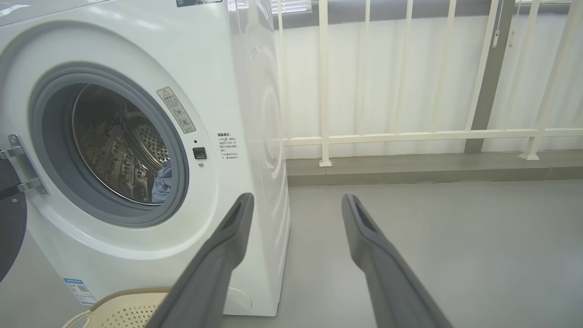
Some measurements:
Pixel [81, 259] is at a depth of 55 cm.
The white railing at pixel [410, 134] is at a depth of 126 cm.
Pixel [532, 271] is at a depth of 65 cm.
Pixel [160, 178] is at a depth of 57 cm.
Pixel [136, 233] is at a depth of 51 cm.
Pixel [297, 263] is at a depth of 77 cm.
